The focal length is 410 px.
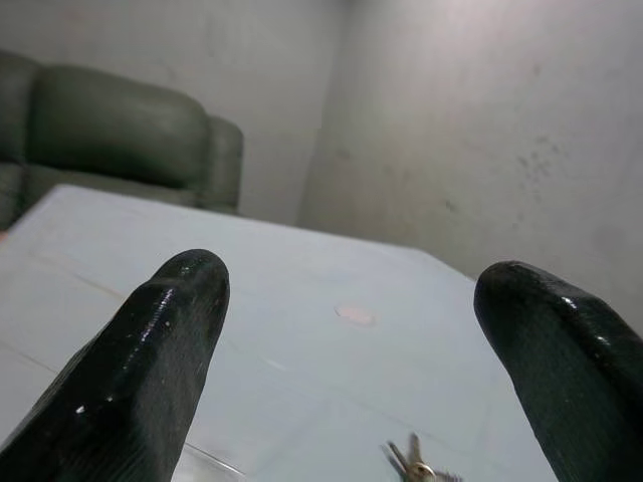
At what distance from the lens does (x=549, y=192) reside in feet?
2.705

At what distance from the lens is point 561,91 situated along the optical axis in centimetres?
82.6

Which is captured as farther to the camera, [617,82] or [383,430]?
[617,82]

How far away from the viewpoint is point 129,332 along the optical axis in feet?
0.206

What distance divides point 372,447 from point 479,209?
2.479 feet

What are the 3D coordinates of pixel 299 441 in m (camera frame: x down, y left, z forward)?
(0.132, 0.016, 0.266)

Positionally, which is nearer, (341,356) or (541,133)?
(341,356)

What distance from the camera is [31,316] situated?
313mm

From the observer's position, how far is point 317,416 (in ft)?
0.963

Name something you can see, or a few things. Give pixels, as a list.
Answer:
- keys [417, 468]

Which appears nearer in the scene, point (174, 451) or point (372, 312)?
point (174, 451)

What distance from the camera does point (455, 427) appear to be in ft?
1.049

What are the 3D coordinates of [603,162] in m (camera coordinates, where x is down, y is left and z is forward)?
(-0.159, -0.555, 0.789)

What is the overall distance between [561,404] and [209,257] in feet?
0.256

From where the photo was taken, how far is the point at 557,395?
72 millimetres

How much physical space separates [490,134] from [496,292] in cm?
93.8

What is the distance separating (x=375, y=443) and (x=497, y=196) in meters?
0.746

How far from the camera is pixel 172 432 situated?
70 mm
